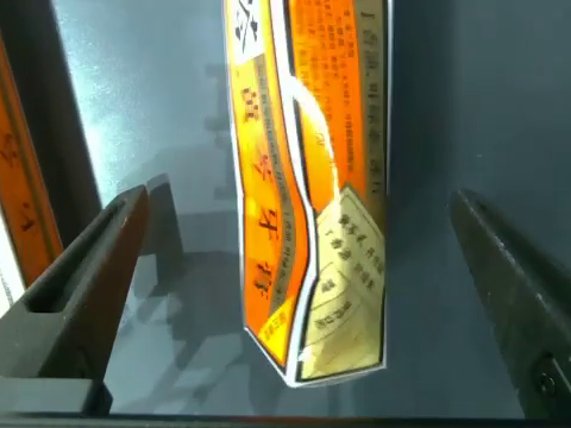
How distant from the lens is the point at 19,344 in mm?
66

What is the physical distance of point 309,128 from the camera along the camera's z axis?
0.11 metres

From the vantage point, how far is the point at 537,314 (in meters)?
0.08

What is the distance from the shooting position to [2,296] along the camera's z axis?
9.7 centimetres

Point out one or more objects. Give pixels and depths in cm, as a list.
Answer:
- box (311, 214): 11.3 cm

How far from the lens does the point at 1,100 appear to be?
4.03 inches

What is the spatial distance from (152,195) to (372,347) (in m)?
0.10

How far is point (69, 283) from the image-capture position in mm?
85

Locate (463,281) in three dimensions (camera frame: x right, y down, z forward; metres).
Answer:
(0.091, 0.034, 0.204)

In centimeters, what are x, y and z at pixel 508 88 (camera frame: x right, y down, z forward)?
(10.5, -5.9, 18.7)

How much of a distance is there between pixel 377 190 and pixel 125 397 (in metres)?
0.14

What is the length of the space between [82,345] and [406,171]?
5.83 inches

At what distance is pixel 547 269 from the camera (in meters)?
0.09

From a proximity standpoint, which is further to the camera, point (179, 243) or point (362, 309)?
point (179, 243)

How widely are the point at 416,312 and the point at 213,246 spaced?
11.1 cm

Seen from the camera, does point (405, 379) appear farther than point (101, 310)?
Yes

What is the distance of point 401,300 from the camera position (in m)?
0.20

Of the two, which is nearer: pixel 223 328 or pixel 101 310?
pixel 101 310
